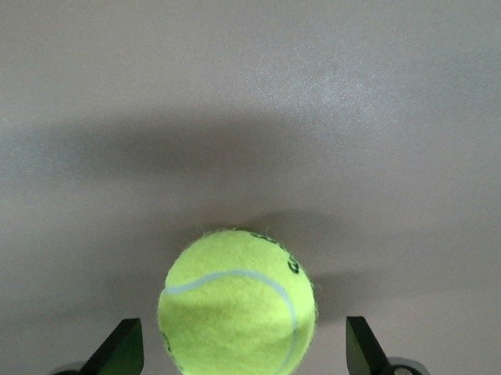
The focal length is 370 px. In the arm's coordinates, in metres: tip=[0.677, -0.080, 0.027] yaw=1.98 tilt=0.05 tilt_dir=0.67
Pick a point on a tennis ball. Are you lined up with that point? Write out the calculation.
Tennis ball: pixel (238, 306)
Spot straight below the gripper: (244, 325)
Gap right in the picture ~ -0.001 m
Gap up in the picture ~ 0.022 m
Picture right, in the arm's axes = (cos(yaw), sin(yaw)) = (cos(1.98), sin(1.98)) = (-0.398, 0.917)
Picture up, in the arm's axes = (-sin(yaw), cos(yaw)) = (-0.917, -0.398)
Move = gap right * picture right + gap up * picture up = -0.001 * (-0.398, 0.917) + 0.022 * (-0.917, -0.398) = (-0.020, -0.010) m
Goal = tip + move = (0.677, -0.080) + (-0.020, -0.010) = (0.657, -0.090) m
Distance to move = sqrt((-0.020)**2 + (-0.010)**2) = 0.022 m
Lined up (within 0.02 m)? 0.022 >= 0.02, so no
